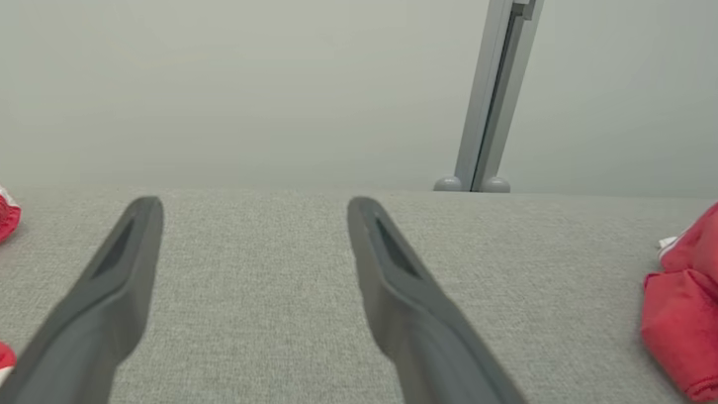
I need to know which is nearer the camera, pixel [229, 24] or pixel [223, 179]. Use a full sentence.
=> Looking at pixel [229, 24] and pixel [223, 179], the camera sits closer to pixel [229, 24].
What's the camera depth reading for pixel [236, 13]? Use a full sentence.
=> Measured from the camera, pixel [236, 13] is 0.601 m away.
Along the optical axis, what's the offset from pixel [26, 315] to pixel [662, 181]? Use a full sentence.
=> The extra depth of pixel [662, 181] over pixel [26, 315] is 0.540 m.
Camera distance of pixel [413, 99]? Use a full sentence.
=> The camera is separated from pixel [413, 99] by 0.687 m.
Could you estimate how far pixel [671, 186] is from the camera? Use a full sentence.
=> Relative to the camera, pixel [671, 186] sits at a depth of 0.792 m.
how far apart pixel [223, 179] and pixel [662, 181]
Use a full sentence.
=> The actual distance between pixel [223, 179] and pixel [662, 181] is close to 0.651 m.
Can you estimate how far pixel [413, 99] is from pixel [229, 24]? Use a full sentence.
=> In the real scene, pixel [229, 24] and pixel [413, 99] are separated by 0.270 m, point to point.
